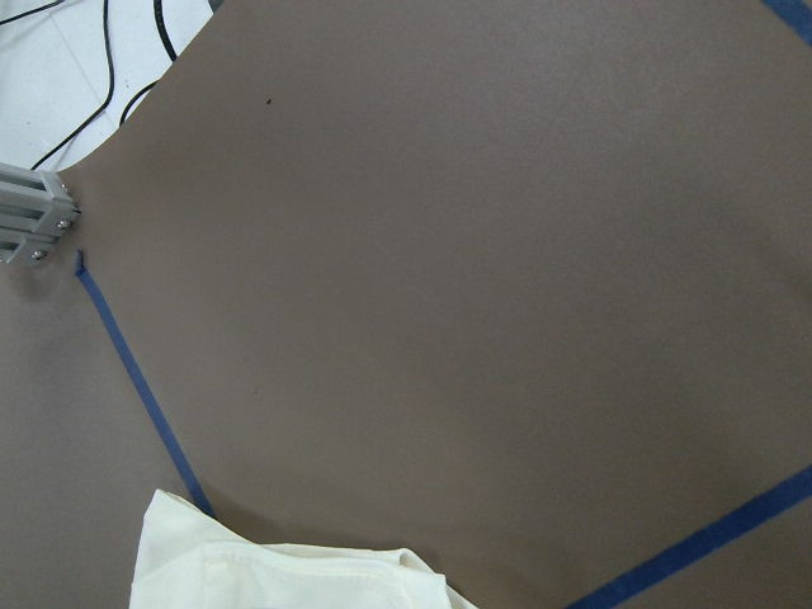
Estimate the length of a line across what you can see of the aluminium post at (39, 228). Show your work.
Real span ~ 6.3 cm
Edge pixels: (39, 171), (39, 259)
Span in the image = 259 - 171 = 88 px
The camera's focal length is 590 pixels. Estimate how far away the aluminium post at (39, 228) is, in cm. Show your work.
Depth = focal length * real span / span in the image = 590 * 6.3 / 88 = 42.2 cm
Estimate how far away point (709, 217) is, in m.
0.26
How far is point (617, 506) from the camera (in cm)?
26.5
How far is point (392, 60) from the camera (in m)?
0.33
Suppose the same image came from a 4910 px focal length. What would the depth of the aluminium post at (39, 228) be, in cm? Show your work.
Depth = focal length * real span / span in the image = 4910 * 6.3 / 88 = 351.5 cm
